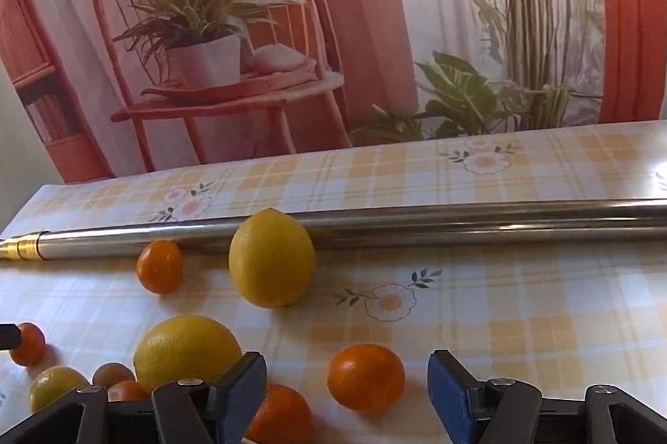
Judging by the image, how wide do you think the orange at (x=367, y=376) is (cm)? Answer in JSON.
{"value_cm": 3.8}
